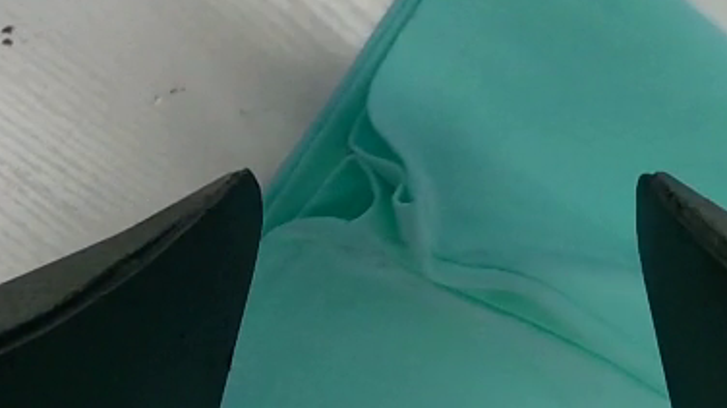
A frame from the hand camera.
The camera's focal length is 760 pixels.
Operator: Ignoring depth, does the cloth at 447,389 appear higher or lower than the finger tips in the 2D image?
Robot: lower
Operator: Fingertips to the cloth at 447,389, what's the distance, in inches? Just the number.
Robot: 4.6
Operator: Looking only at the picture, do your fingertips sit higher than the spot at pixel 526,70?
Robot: no
